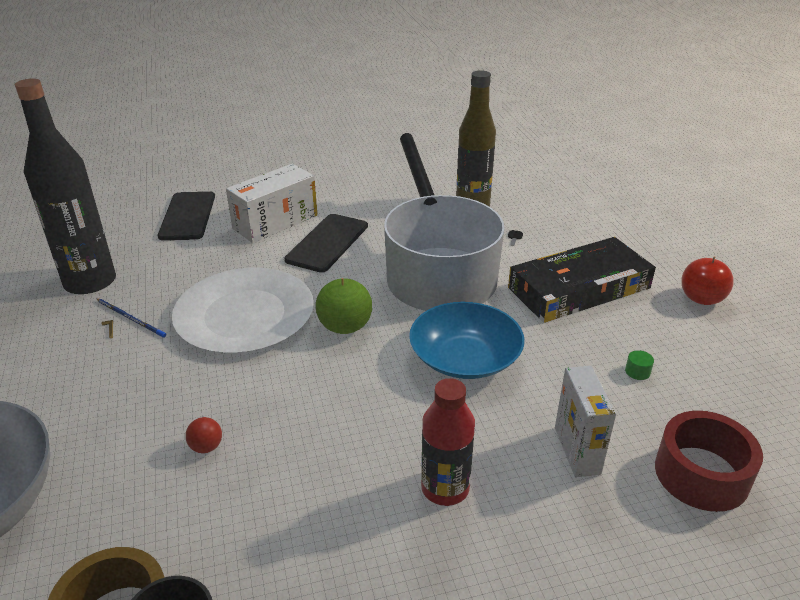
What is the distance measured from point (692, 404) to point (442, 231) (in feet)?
1.473

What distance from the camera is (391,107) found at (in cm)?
162.5

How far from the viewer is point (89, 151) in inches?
57.09

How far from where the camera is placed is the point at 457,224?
3.695ft

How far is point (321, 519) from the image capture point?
752mm

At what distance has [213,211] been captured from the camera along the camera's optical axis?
1258 mm

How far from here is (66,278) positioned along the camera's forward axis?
1.053m

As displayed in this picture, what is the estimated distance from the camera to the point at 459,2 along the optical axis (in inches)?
90.83

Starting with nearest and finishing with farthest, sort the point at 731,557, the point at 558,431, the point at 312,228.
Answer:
1. the point at 731,557
2. the point at 558,431
3. the point at 312,228

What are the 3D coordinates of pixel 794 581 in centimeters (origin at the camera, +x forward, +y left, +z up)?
(69.4, -37.4, -26.7)

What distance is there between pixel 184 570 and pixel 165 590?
0.123 m

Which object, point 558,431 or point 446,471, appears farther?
point 558,431

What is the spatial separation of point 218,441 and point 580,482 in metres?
0.399

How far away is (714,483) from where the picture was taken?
73.3 centimetres

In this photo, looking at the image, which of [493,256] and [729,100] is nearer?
[493,256]

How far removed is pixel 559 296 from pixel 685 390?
0.200 metres

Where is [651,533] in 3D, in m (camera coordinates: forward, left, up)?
(0.737, -0.253, -0.235)
